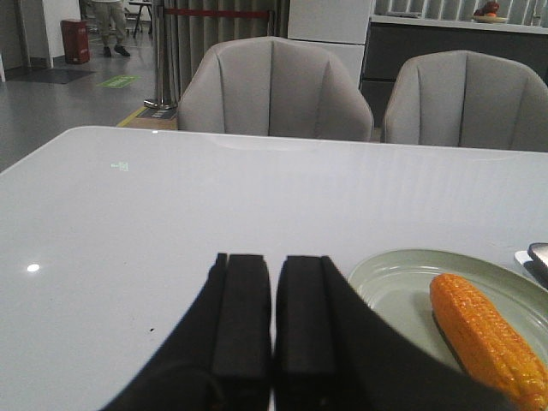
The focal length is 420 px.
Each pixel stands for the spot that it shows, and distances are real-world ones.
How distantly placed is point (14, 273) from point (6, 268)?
14 millimetres

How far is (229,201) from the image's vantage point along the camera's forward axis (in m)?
0.586

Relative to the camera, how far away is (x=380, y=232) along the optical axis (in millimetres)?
531

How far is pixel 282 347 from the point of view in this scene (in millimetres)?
81

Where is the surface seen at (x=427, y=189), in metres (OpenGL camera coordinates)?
(0.242, -0.005, -0.666)

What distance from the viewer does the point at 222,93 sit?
107.1 centimetres

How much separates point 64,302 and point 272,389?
36.1 centimetres

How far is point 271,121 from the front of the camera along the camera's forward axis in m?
1.142

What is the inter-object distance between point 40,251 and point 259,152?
16.43 inches

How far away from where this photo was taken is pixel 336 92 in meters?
1.074

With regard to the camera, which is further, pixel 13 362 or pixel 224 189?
pixel 224 189

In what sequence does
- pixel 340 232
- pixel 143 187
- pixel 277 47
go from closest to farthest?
pixel 340 232, pixel 143 187, pixel 277 47

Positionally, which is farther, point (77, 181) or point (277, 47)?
point (277, 47)

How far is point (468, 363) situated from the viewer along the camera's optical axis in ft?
0.994

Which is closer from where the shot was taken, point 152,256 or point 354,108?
point 152,256

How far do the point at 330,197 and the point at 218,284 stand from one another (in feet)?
1.735

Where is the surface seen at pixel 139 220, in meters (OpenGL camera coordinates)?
(-0.168, -0.042, -0.522)

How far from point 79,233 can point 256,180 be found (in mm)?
270

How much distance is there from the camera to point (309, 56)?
3.632 ft

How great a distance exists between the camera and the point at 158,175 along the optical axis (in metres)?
0.648

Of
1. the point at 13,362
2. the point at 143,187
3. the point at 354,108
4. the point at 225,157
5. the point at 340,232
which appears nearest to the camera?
the point at 13,362

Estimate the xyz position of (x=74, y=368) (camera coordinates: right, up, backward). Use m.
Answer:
(-0.148, -0.135, -0.314)

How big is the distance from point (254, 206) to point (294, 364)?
0.501 metres
